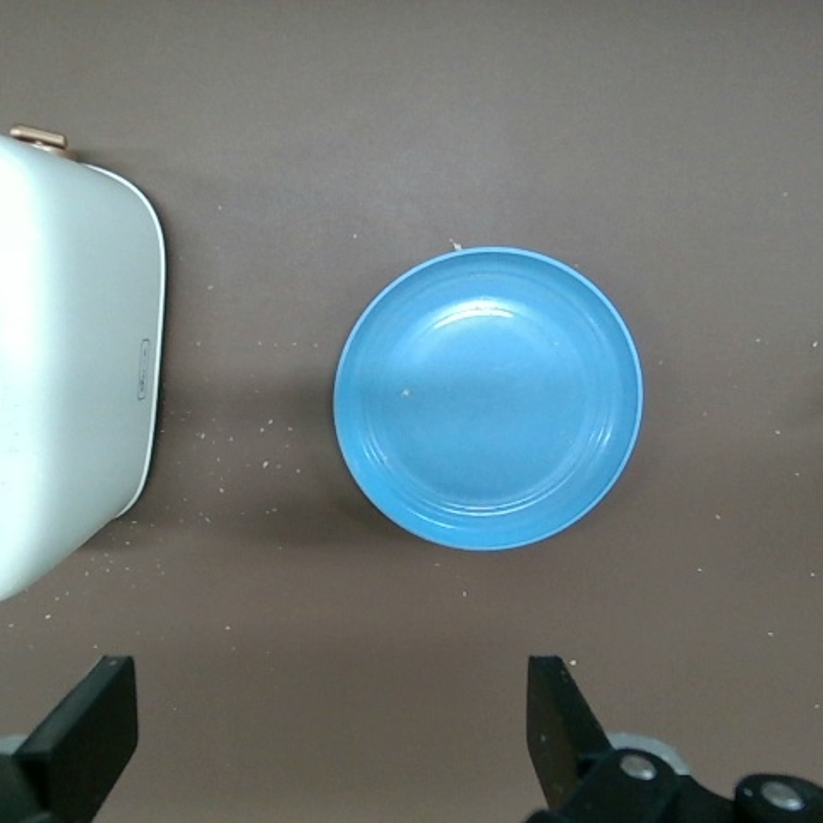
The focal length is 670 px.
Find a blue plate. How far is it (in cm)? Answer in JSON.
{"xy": [486, 402], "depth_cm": 44.6}
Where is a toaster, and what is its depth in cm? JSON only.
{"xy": [11, 258], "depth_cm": 27.6}
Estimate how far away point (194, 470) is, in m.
0.46
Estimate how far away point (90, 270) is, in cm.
31.5
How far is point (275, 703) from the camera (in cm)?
49.8
